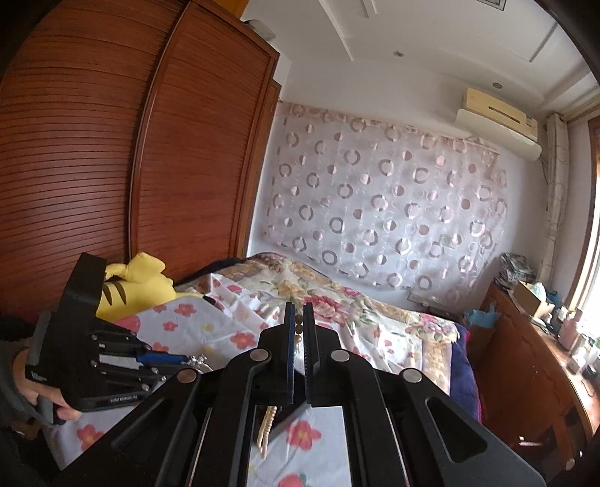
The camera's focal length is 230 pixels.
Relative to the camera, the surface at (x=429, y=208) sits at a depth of 1.71 m.
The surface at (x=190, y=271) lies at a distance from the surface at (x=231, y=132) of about 0.78 m.
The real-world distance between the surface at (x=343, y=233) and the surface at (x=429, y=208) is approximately 0.81 m.
